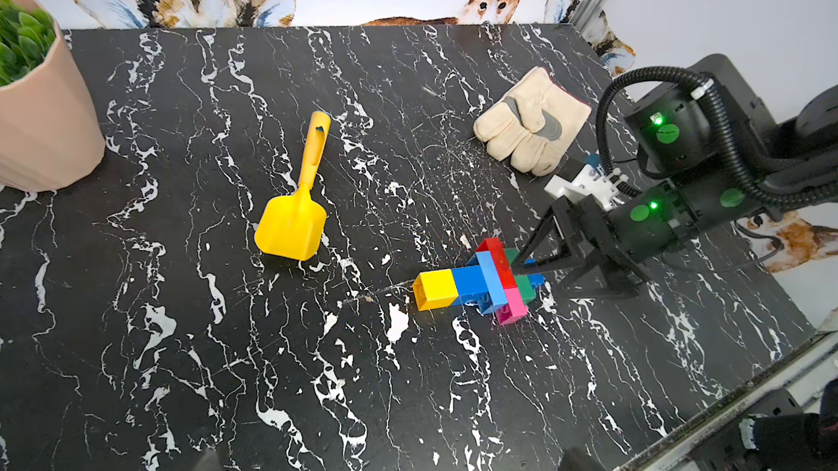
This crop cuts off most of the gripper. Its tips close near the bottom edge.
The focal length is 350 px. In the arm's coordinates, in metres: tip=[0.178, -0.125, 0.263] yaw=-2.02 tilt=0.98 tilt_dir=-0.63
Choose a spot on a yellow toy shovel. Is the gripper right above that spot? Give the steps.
Yellow toy shovel: at (291, 226)
Spot straight below the gripper: (323, 468)
Gap right in the image ≈ -0.055 m
Gap up in the image ≈ 0.216 m
Image right, in the arm's axes = (cos(yaw), sin(yaw)) = (cos(-2.02), sin(-2.02)) = (-0.434, -0.901)
Image up, in the arm's axes = (-sin(yaw), cos(yaw)) = (0.901, -0.434)
Move = gap right · image right + gap up · image up = -0.055 · (-0.434, -0.901) + 0.216 · (0.901, -0.434) = (0.218, -0.044) m
New position = tip + move = (0.178, -0.125) + (0.218, -0.044) = (0.396, -0.169) m
Length of the move = √(0.218² + (-0.044)²) = 0.222 m
Lined up (within 0.02 m)? 0.222 ≥ 0.02, so no
